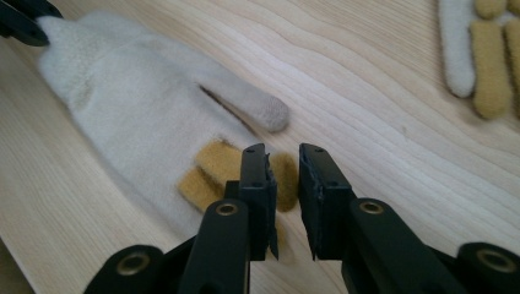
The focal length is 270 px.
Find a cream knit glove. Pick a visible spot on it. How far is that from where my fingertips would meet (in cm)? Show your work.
Where the fingertips would meet: pixel (280, 162), depth ≈ 11.2 cm
Cream knit glove: pixel (134, 82), depth ≈ 16.2 cm
Forward = object depth - fingertip depth = 16.2 - 11.2 = 5.0 cm
Right of the fingertips ≈ -8.5 cm
Down from the fingertips ≈ -4.6 cm
Distance = √(forward² + right² + down²) = √(5.0² + (-8.5)² + (-4.6)²) = 10.9 cm
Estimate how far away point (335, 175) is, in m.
0.08
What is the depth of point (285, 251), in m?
0.15
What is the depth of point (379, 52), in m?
0.18
